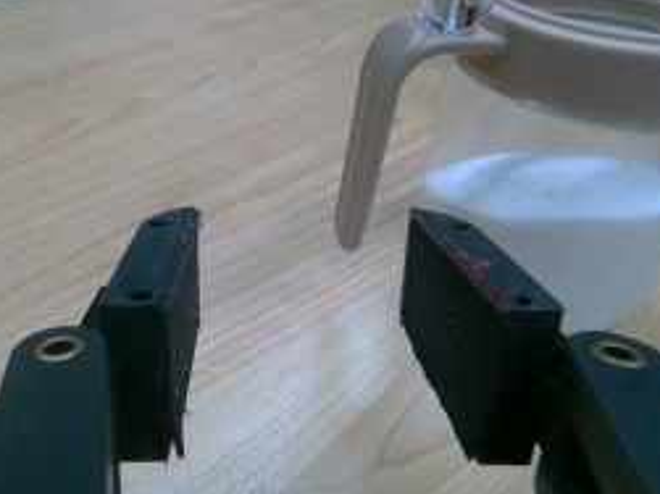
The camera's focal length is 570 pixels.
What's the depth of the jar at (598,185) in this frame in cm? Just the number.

15.7

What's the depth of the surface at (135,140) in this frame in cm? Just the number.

26.2

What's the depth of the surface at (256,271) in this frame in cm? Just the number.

20.2

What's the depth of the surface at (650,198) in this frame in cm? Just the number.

16.0

